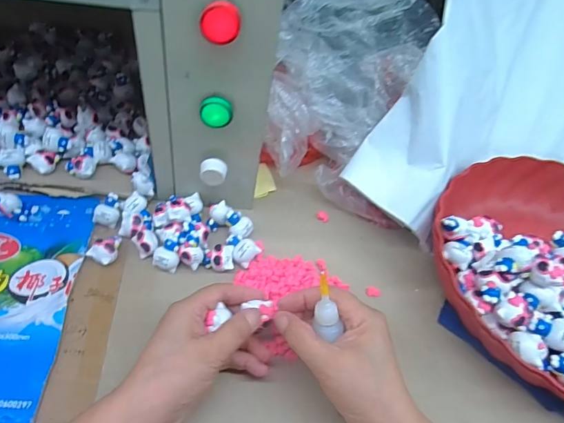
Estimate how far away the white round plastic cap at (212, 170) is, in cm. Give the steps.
Endpoints: (213, 157), (213, 186)
True size: about 2.8 cm
Size in the image = 186 - 157 = 29 px
Focal length: about 400 px
Distance = focal length * true size / size in the image = 400 * 2.8 / 29 = 38.6 cm
